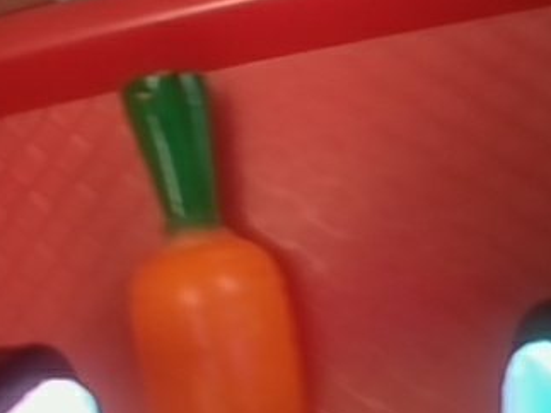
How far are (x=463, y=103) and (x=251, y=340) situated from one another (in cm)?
7.4

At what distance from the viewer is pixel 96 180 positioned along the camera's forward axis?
5.78 inches

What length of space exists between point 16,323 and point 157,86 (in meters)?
0.072

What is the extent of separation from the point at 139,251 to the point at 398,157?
68 mm

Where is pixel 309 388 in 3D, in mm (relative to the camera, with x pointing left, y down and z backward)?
(-8, 42, -132)

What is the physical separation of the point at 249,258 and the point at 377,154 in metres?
0.040

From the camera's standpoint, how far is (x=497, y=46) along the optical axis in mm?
133

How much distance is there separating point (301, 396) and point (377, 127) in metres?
0.065

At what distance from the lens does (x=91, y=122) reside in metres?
0.148

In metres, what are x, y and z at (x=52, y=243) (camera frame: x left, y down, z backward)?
(0.058, 0.009, -0.147)

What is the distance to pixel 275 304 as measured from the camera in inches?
4.79

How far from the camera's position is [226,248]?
12.1 centimetres

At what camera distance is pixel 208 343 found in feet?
0.384

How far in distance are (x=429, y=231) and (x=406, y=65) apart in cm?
4.1

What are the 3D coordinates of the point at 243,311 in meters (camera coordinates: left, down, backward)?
(0.007, 0.022, -0.118)

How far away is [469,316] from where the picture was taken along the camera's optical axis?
0.127 metres

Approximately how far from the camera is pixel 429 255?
0.426 ft

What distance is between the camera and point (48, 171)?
149 millimetres
